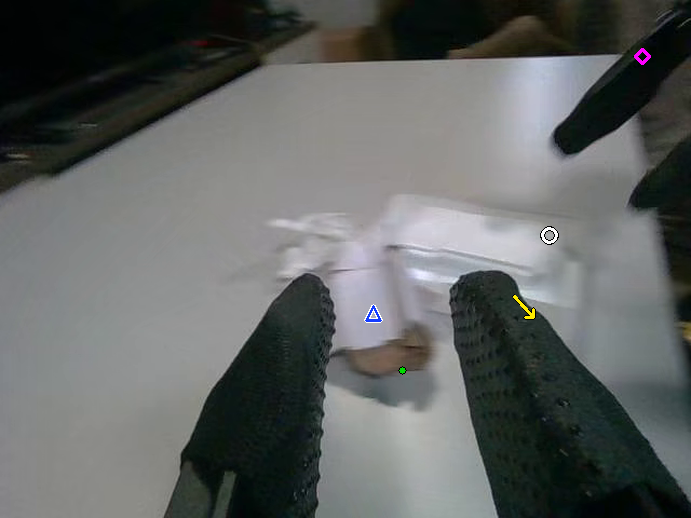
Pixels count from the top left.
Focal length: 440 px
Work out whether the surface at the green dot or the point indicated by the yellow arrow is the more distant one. surface at the green dot
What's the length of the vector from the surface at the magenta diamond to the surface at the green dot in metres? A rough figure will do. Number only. 0.21
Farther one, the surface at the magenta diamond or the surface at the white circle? surface at the white circle
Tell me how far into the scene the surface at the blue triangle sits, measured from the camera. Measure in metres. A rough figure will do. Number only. 0.27
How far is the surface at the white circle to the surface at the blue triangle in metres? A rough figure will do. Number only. 0.15
